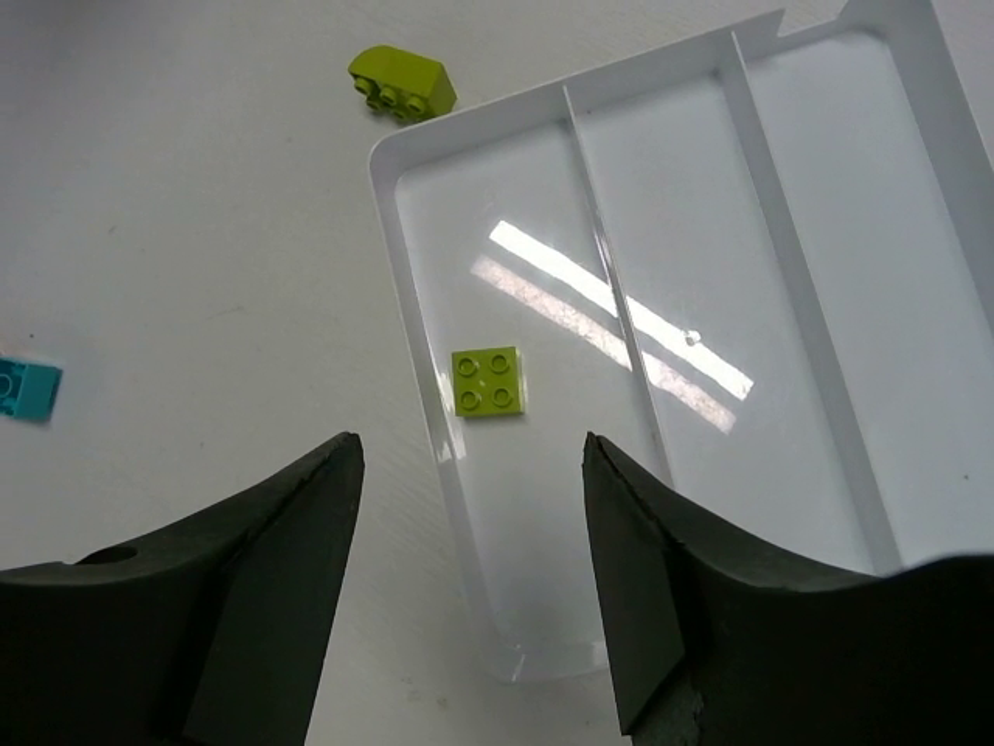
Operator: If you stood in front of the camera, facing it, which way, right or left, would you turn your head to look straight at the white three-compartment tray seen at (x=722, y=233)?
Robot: Left
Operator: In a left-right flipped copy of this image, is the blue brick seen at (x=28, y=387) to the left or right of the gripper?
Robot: Right
